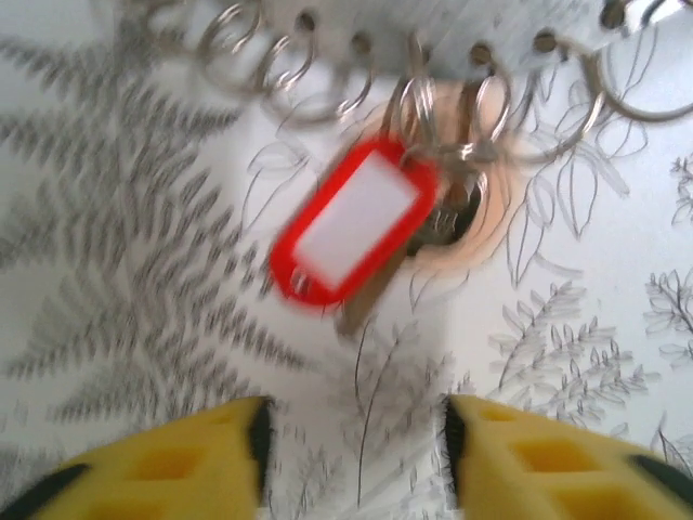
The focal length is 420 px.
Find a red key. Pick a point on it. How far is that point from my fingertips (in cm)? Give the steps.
Where the fingertips would meet: pixel (358, 415), depth ≈ 9.4 cm
Red key: pixel (374, 200), depth ≈ 9.4 cm
Forward = object depth - fingertip depth = 9.4 - 9.4 = 0.0 cm
Right of the fingertips ≈ 0.4 cm
Down from the fingertips ≈ -4.8 cm
Total distance = sqrt(forward^2 + right^2 + down^2) = sqrt(0.0^2 + 0.4^2 + (-4.8)^2) = 4.8 cm
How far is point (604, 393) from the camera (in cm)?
10.8
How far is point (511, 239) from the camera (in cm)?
9.6
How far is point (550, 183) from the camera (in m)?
0.09
